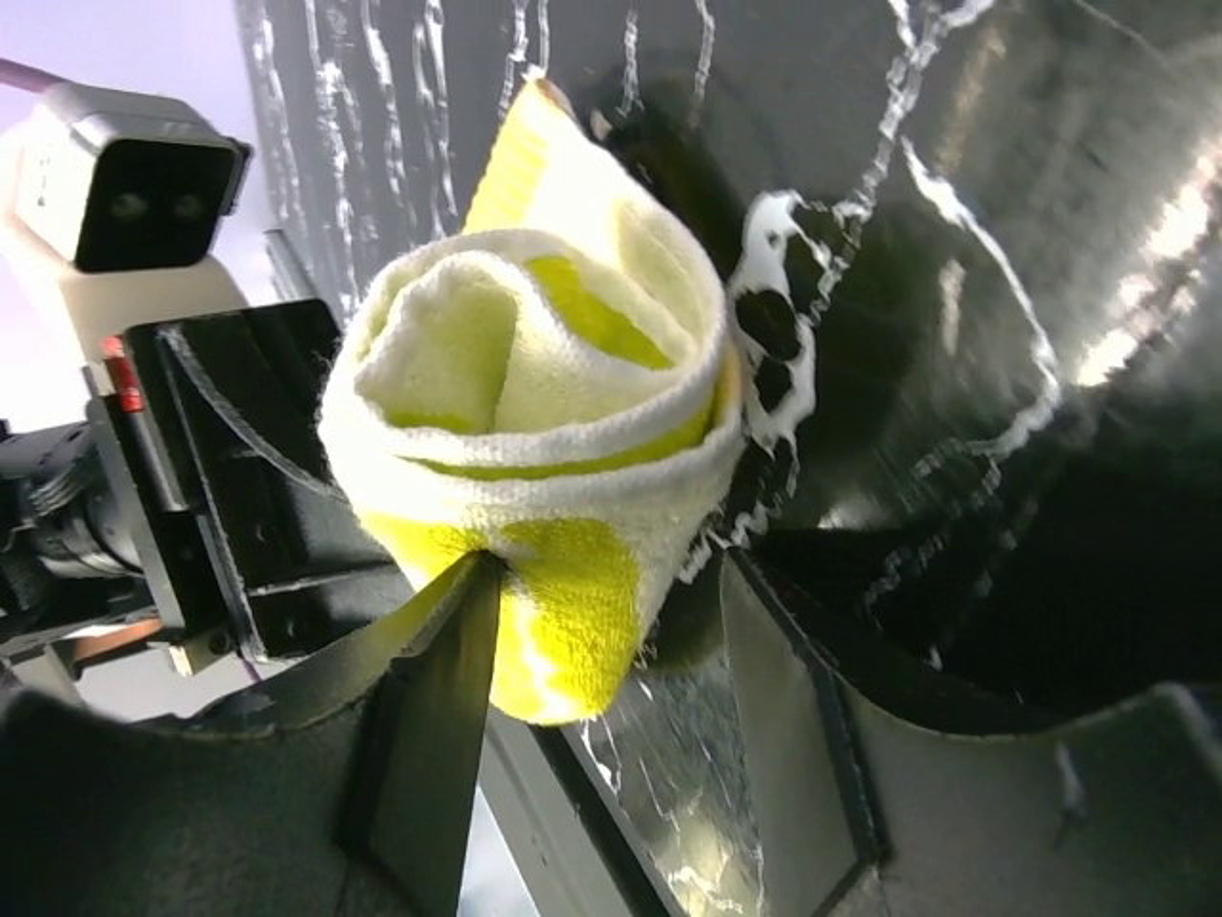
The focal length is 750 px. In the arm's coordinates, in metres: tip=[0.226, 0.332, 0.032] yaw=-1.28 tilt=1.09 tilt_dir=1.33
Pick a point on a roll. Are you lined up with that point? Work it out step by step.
Roll: at (554, 440)
Where the gripper would land if lowered straight down: (704, 534)
Gap right in the image ≈ 0.016 m (measured parallel to the ground, though from here the point appears left of the landing spot)
Gap up in the image ≈ 0.035 m
Image right, in the arm's axes = (cos(yaw), sin(yaw)) = (cos(-1.28), sin(-1.28)) = (0.287, -0.958)
Image up, in the arm's axes = (-sin(yaw), cos(yaw)) = (0.958, 0.287)
Move = gap right * image right + gap up * image up = 0.016 * (0.287, -0.958) + 0.035 * (0.958, 0.287) = (0.038, -0.005) m
New position = tip + move = (0.226, 0.332) + (0.038, -0.005) = (0.264, 0.327) m
Length of the move = sqrt(0.038^2 + (-0.005)^2) = 0.038 m
Lined up (within 0.02 m)? 0.038 >= 0.02, so no
